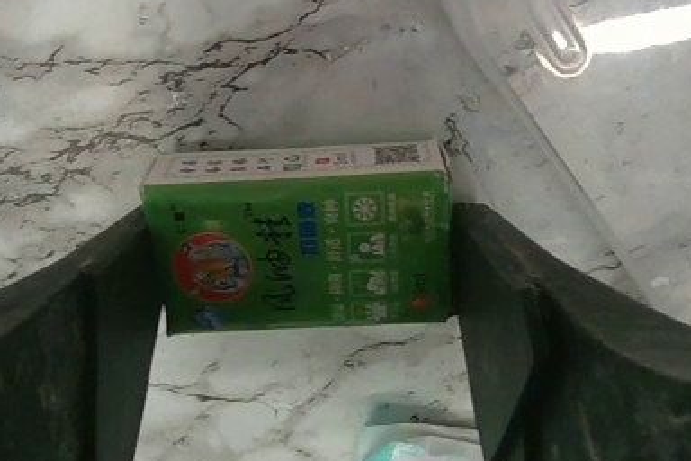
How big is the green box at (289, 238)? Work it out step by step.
True span ≈ 5.4 cm
Opposite edges: (156, 245), (449, 230)
Span in pixels = √((449 − 156)² + (245 − 230)²) = 293 px
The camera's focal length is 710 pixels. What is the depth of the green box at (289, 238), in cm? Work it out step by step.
Depth = focal length × true span / span in pixels = 710 × 5.4 / 293 = 13.1 cm
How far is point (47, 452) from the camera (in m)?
0.085
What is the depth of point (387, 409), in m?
0.172
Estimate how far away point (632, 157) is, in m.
0.144
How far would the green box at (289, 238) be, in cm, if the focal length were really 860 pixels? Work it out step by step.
Depth = focal length × true span / span in pixels = 860 × 5.4 / 293 = 15.8 cm
